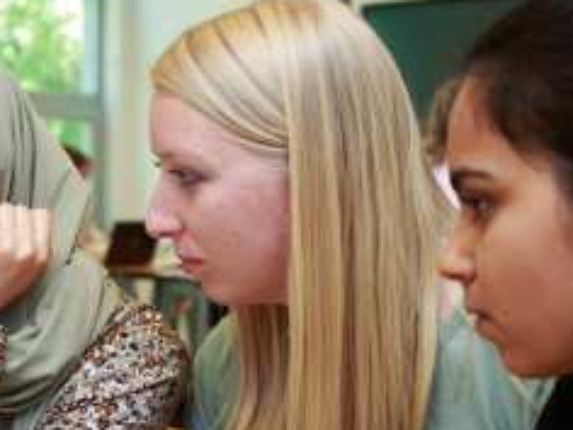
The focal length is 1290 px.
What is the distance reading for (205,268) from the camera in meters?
1.20

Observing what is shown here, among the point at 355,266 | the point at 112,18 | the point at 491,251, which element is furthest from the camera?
the point at 112,18

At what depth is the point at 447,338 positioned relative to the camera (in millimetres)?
1211

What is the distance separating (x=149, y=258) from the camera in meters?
6.66

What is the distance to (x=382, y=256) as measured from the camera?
46.0 inches

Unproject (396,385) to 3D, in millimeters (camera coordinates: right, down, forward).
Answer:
(98, 152, 1161)

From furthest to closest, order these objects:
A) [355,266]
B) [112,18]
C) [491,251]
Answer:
1. [112,18]
2. [355,266]
3. [491,251]

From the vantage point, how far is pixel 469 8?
21.4 feet

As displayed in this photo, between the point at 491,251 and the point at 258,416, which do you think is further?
the point at 258,416

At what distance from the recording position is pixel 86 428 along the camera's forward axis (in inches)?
49.2

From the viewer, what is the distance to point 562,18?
913 mm

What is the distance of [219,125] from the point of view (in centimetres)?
117

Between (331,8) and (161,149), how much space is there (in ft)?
0.68

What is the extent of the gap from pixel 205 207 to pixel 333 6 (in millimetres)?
230

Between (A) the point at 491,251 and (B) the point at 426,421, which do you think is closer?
(A) the point at 491,251

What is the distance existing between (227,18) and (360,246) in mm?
255

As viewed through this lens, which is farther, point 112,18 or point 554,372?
point 112,18

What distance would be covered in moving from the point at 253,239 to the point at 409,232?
0.46ft

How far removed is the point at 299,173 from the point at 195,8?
663 centimetres

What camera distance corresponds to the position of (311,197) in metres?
1.15

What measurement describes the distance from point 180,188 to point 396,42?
5.73 meters

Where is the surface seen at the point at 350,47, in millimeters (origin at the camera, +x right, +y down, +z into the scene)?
(58, -153, 1188)

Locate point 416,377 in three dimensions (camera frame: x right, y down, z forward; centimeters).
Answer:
(12, 15, 118)
